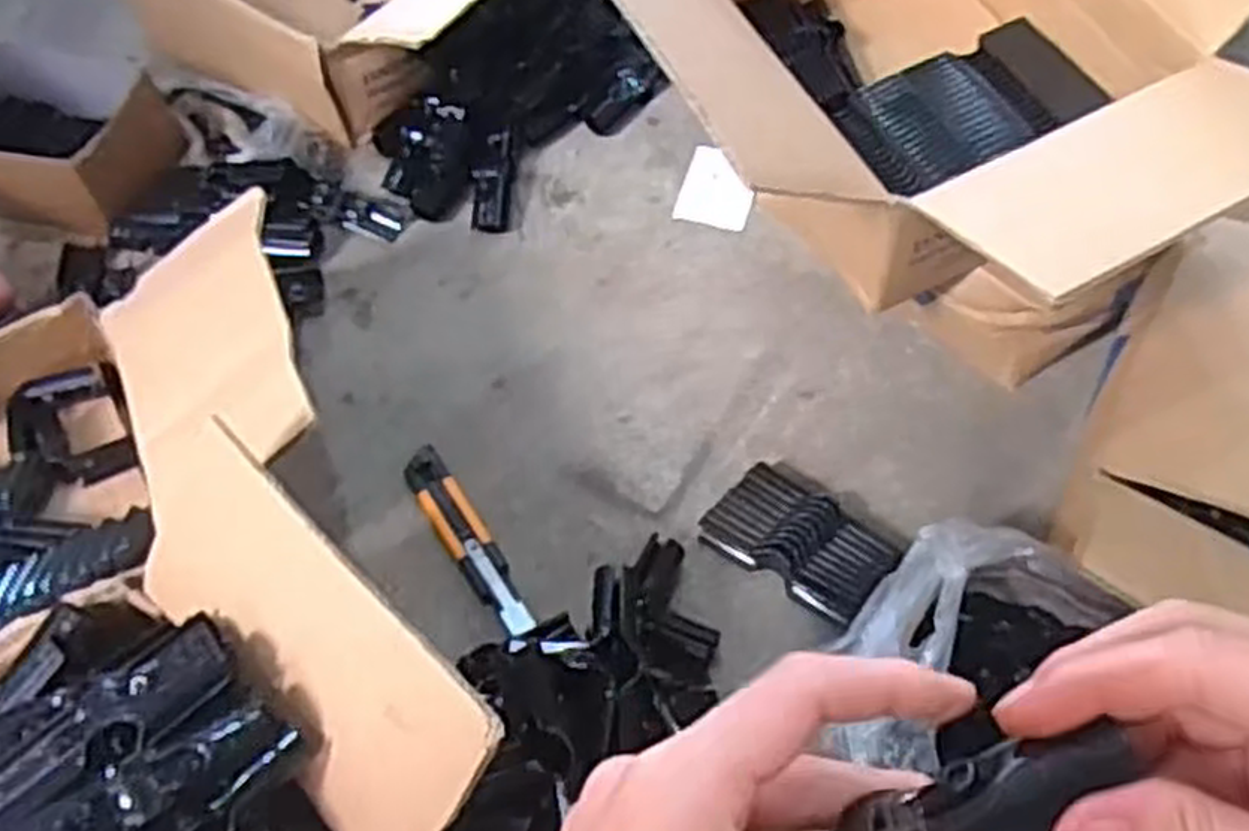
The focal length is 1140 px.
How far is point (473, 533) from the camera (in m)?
0.866
